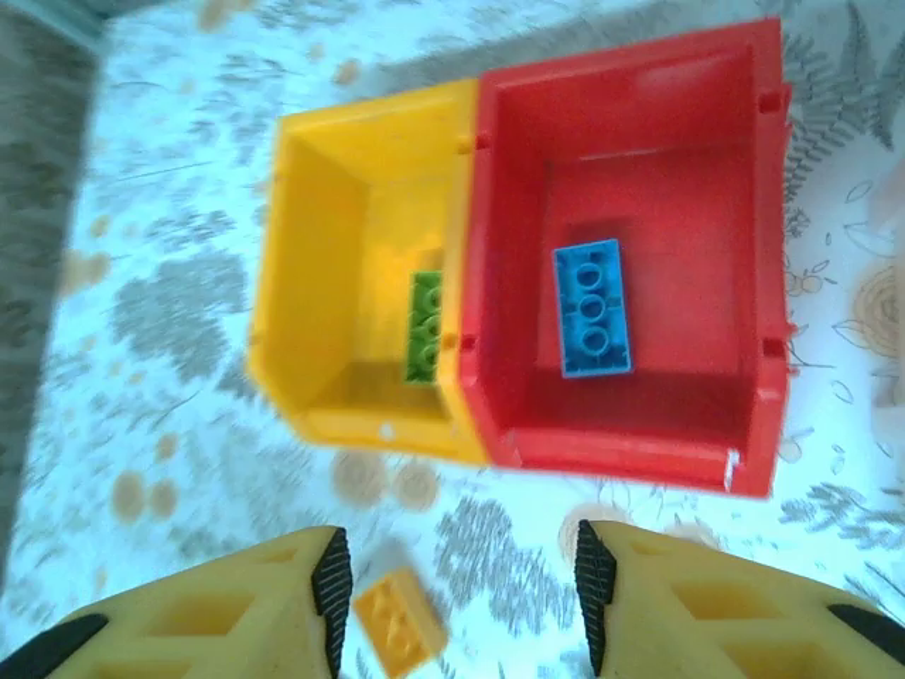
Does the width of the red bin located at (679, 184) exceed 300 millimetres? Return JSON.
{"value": false}

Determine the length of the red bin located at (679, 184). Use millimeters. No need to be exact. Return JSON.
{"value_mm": 179}

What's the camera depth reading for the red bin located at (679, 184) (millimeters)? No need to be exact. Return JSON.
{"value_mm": 278}

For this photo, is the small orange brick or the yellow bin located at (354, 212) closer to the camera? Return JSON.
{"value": "small orange brick"}

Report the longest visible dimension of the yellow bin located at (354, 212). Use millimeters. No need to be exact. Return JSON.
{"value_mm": 178}

